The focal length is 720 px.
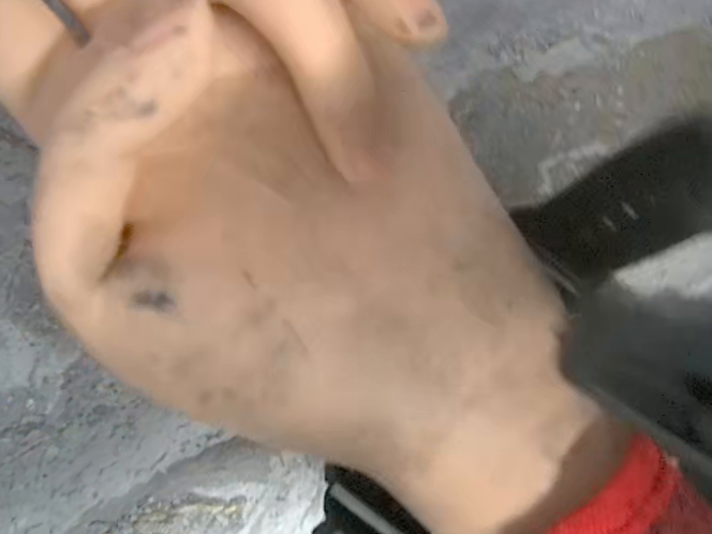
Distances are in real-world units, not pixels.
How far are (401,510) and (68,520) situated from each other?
0.079 metres

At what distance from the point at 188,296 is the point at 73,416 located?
62 mm

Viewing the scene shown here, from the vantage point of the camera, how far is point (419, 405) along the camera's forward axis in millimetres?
130

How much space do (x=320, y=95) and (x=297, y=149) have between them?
0.010m

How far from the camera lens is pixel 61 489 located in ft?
0.542

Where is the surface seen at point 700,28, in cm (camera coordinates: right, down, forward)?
(9.7, -6.3, 21.0)

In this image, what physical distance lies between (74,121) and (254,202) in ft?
0.108

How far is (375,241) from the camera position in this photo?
0.132 m

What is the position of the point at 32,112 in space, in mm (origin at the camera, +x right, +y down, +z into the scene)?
(-63, -28, 141)

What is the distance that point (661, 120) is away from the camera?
0.205m

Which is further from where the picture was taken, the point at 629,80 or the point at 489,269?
the point at 629,80

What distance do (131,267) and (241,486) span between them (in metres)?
0.069

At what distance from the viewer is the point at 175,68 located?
12.7 cm

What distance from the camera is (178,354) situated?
0.127 m

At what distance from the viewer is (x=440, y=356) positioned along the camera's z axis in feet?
0.428

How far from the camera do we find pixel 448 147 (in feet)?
0.460

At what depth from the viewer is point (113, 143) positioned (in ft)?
0.408

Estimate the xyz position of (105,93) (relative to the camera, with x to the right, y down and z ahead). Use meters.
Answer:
(-0.043, -0.027, 0.124)

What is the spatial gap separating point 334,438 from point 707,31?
15.9 cm
